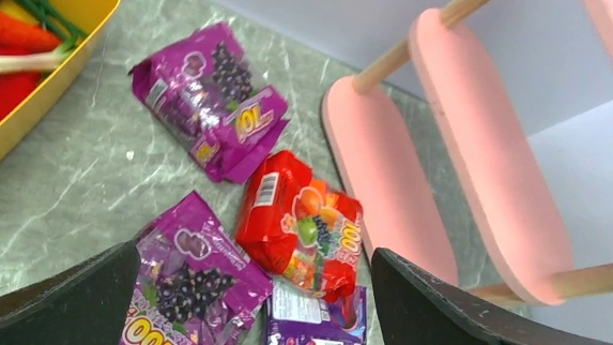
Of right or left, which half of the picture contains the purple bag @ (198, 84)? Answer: Left.
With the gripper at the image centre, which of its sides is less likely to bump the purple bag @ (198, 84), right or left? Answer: Right.
